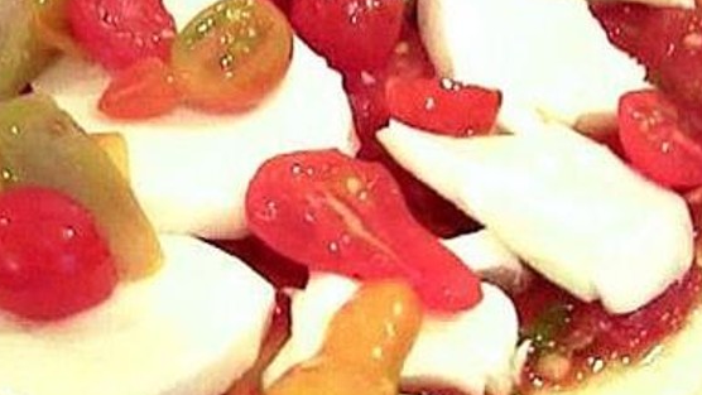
**What distance separates the flatbread pizza located at (x=139, y=174) from the red cherry tomato located at (x=352, y=225)?
1: 1.1 centimeters 2: 4.0 centimeters 3: 2.6 centimeters 4: 1.7 centimeters**
2

**what depth is the flatbread pizza at
1: 51.4 centimeters 2: 97.3 centimeters**
1

**Quick one: depth of the red cherry tomato located at (x=352, y=225)?
1: 31.0 centimeters 2: 81.2 centimeters 3: 50.2 centimeters**
3

**From where this photo was taken, how far away is point (x=135, y=278)?
1: 16.3 centimeters 2: 49.3 centimeters 3: 28.3 centimeters 4: 85.9 centimeters**
2

**Estimate how far from the lens point (x=378, y=114) is.
1: 54.0 centimeters 2: 20.2 centimeters 3: 33.1 centimeters**
1

**So how far away from us is point (x=620, y=346) in this picture?
1: 50.8 centimeters 2: 79.7 centimeters 3: 125.1 centimeters**
1

